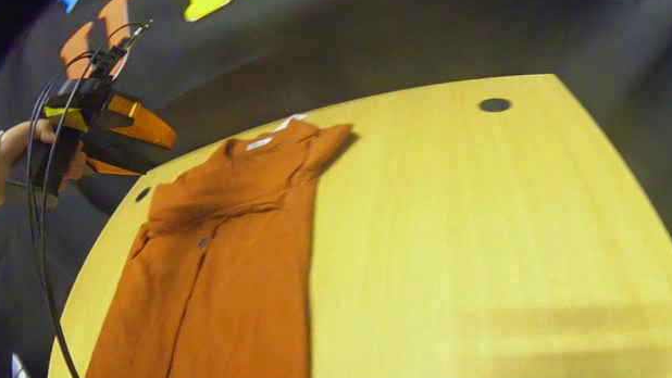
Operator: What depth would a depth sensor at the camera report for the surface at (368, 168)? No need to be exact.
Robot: 50 centimetres
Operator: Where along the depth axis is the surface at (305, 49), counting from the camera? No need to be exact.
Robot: 64 centimetres
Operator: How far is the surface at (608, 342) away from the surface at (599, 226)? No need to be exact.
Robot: 14 centimetres
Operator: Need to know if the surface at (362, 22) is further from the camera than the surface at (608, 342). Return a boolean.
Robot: true
